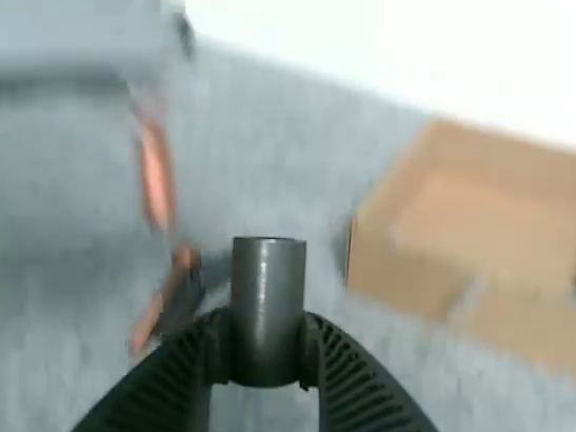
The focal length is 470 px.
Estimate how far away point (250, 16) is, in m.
0.58
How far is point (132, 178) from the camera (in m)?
0.39
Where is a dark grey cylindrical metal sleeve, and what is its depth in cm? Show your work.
Position in the image: (267, 263)
Edges: (262, 387), (270, 238)
Apparent span = sqrt((270 - 262)^2 + (387 - 238)^2) = 149 px
True span ≈ 3.4 cm
Depth = focal length * true span / apparent span = 470 * 3.4 / 149 = 10.7 cm
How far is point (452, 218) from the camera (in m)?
0.34
